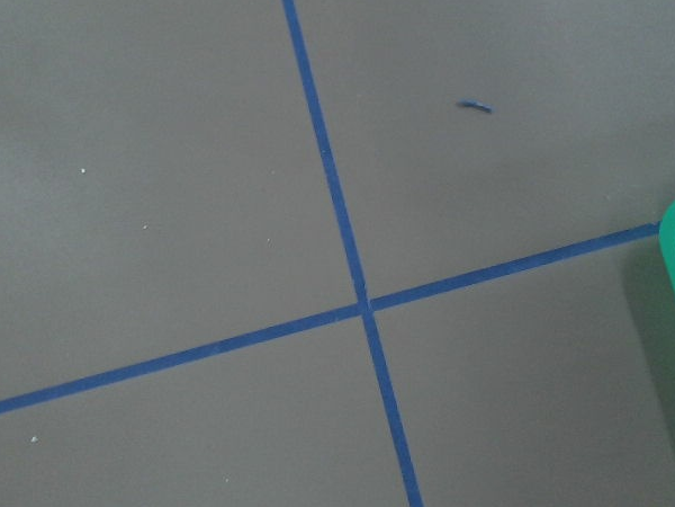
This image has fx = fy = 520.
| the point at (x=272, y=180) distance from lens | 427 millimetres |
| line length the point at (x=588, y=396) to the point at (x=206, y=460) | 291 millimetres |
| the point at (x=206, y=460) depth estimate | 398 millimetres |
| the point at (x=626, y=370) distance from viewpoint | 386 millimetres |
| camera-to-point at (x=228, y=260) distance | 420 millimetres |
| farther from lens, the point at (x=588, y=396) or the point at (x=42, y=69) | the point at (x=42, y=69) |
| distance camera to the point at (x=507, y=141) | 419 millimetres |
